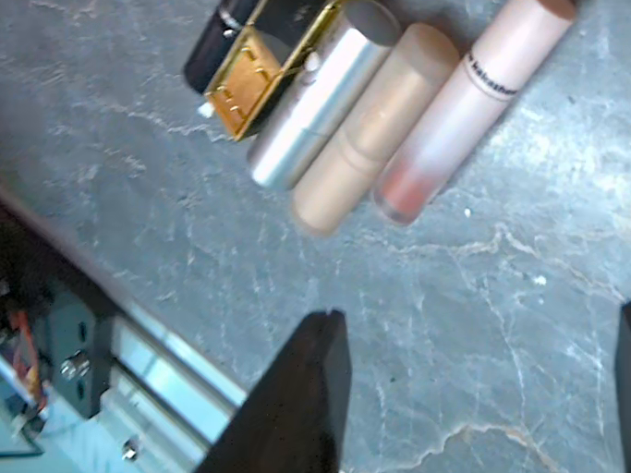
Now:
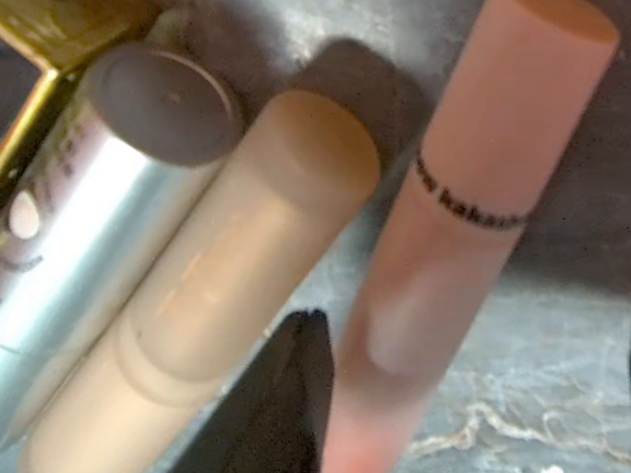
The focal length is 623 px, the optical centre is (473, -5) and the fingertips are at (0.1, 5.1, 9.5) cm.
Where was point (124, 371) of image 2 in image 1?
[340, 151]
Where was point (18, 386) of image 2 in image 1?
[298, 149]
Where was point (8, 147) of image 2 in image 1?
[312, 28]
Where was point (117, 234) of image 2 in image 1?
[347, 74]
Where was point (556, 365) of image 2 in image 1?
[541, 203]
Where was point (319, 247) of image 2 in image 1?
[426, 95]
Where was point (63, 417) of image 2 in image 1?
[313, 173]
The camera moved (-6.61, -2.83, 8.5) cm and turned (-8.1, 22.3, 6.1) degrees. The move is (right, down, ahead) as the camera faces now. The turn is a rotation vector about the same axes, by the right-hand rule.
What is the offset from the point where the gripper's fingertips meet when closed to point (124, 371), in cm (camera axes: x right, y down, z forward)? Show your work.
Match in image 1: (340, 151)
Lens distortion: small
With the camera's turn undone = (340, 151) rotated by (8.1, -22.3, -6.1) degrees = (73, 107)
Shift in y = 107 - 371 = -264 px
Pixels from centre = 107 - (-5) = 112 px
Depth = (focal length · move down - pixels from centre · move ahead) / shift = (623 · (-2.83) - 112 · 8.5) / (-264) = (-1763.09 - 952) / (-264) = -2715.09 / (-264) = 10.3 cm
Right of the camera ≈ -5.8 cm
Down from the camera ≈ 5.8 cm
Offset = (right, down, depth) - fingertips = (-5.8, 5.8, 10.3) - (0.1, 5.1, 9.5) = (-5.9, 0.7, 0.8) cm
If I closed now, would that point be between the fingertips? no
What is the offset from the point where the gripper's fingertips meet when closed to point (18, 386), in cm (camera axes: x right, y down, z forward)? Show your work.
Match in image 1: (298, 149)
Lens distortion: small
With the camera's turn undone = (298, 149) rotated by (8.1, -22.3, -6.1) degrees = (16, 115)
Shift in y = 115 - 386 = -271 px
Pixels from centre = 115 - (-5) = 120 px
Depth = (focal length · move down - pixels from centre · move ahead) / shift = (623 · (-2.83) - 120 · 8.5) / (-271) = (-1763.09 - 1020) / (-271) = -2783.09 / (-271) = 10.3 cm
Right of the camera ≈ -7.6 cm
Down from the camera ≈ 6.1 cm
Offset = (right, down, depth) - fingertips = (-7.6, 6.1, 10.3) - (0.1, 5.1, 9.5) = (-7.7, 1.0, 0.8) cm
If I closed now, would that point be between the fingertips? no
